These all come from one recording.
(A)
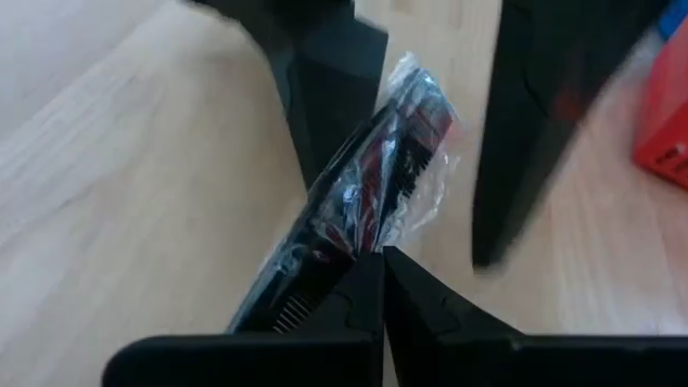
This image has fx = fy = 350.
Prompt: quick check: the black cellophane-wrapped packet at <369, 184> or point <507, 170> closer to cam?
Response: Point <507, 170> is in front.

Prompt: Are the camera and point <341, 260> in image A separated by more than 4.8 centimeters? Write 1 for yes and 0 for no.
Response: 1

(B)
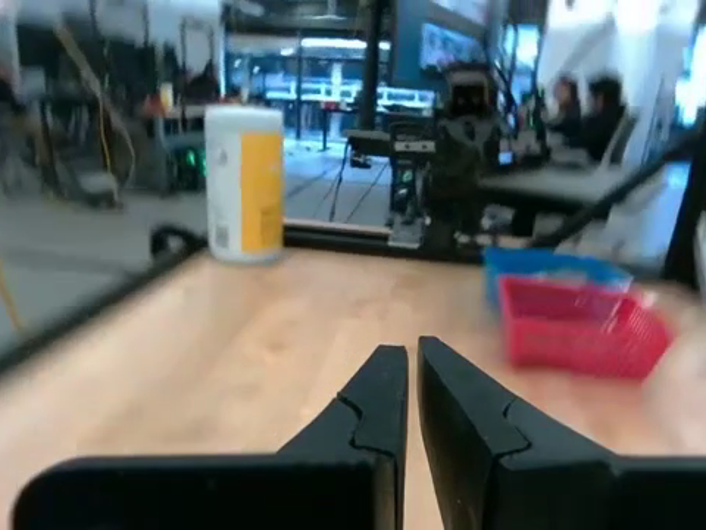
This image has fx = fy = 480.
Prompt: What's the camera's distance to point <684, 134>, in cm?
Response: Maybe 66.8 centimeters.

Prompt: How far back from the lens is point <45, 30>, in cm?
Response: Maybe 357.9 centimeters.

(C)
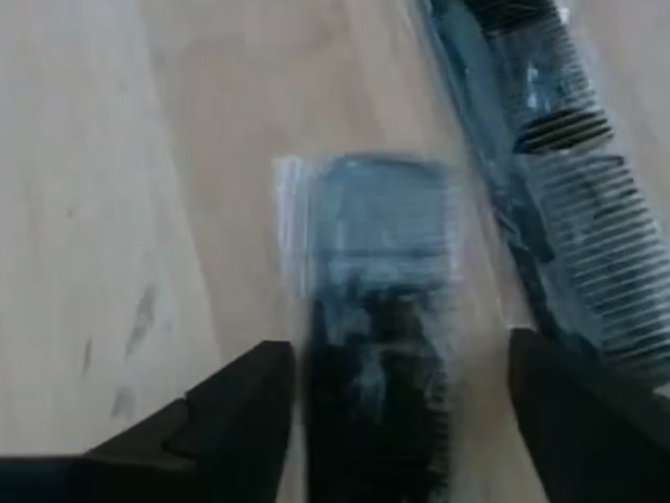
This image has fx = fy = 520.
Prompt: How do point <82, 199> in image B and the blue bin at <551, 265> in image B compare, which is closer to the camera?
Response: That would be the blue bin at <551, 265> in image B.

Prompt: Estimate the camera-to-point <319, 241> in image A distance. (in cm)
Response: The camera is 9.7 centimeters from point <319, 241> in image A.

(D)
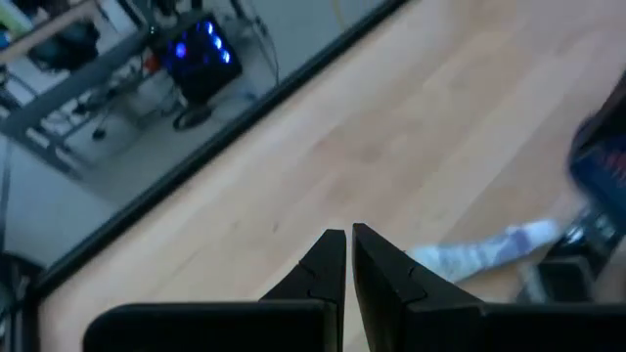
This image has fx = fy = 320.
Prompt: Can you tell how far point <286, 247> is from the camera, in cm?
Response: Point <286, 247> sits about 31.1 centimeters away.

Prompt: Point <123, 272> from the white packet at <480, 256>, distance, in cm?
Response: Roughly 37.1 centimeters in a straight line.

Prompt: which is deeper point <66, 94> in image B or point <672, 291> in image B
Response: I think point <66, 94> in image B.

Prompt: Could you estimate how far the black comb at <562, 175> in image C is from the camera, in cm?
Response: It's about 10.4 centimeters away.

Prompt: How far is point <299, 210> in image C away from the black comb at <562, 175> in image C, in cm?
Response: About 5.5 centimeters apart.

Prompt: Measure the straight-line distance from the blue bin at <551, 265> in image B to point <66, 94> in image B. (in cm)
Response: The distance is about 420.3 centimeters.

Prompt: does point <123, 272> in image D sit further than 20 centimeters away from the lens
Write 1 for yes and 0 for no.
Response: 1

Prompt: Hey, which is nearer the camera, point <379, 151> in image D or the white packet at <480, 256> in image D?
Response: The closer one is the white packet at <480, 256> in image D.

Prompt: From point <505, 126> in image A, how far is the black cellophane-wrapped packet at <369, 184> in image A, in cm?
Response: About 4.1 centimeters.

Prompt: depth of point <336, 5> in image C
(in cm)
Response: Approximately 11.8 centimeters.

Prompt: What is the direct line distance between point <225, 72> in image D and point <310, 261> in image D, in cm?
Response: Estimated: 229.3 centimeters.

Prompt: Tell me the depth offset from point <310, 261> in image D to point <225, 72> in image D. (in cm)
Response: Point <225, 72> in image D sits 207.7 centimeters further back.

